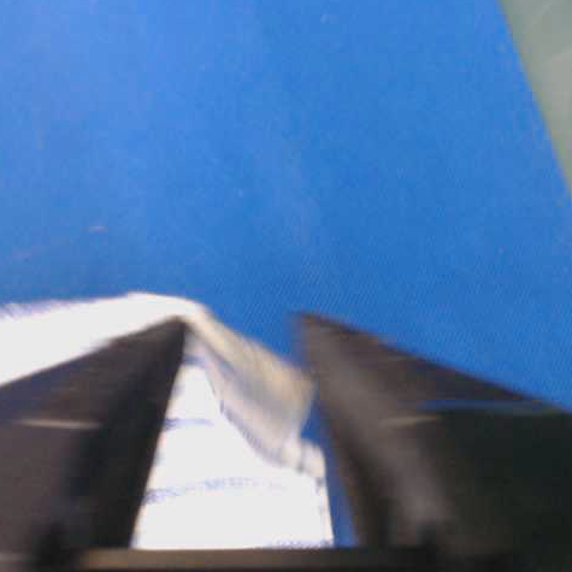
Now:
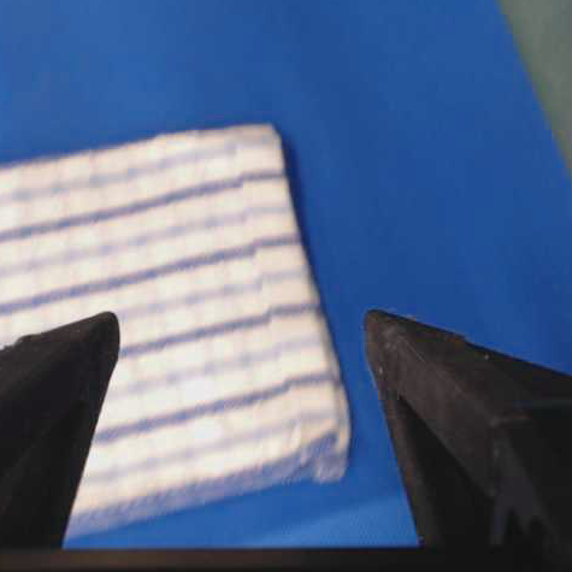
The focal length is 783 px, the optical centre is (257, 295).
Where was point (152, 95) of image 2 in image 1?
[114, 169]
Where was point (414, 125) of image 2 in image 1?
[418, 204]
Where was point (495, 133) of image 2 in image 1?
[510, 212]
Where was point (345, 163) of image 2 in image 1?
[337, 249]
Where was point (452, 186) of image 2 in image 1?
[460, 276]
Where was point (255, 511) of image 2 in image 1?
out of view
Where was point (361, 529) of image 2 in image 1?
out of view
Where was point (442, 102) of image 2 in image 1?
[450, 176]
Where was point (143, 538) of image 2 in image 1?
out of view
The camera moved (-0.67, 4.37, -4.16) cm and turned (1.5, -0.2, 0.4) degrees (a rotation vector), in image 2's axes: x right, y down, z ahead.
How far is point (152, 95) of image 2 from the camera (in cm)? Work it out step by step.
In image 1: (114, 169)
Lens distortion: small
Without the rotation = (114, 169) rotated by (-1.5, 0.2, -0.4) degrees = (117, 191)
Parallax in y = 191 − 95 = 96 px
Pixels from centre = 191 − 295 = -104 px
Depth = (focal length × move down − pixels from centre × move ahead) / parallax = (783 × 4.37 − (-104) × (-4.16)) / 96 = (3421.71 − 432.64) / 96 = 2989.07 / 96 = 31.1 cm
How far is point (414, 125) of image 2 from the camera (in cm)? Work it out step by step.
In image 1: (418, 204)
Lens distortion: small
Without the rotation = (418, 204) rotated by (-1.5, 0.2, -0.4) degrees = (420, 224)
Parallax in y = 224 − 125 = 99 px
Pixels from centre = 224 − 295 = -71 px
Depth = (focal length × move down − pixels from centre × move ahead) / parallax = (783 × 4.37 − (-71) × (-4.16)) / 99 = (3421.71 − 295.36) / 99 = 3126.35 / 99 = 31.6 cm
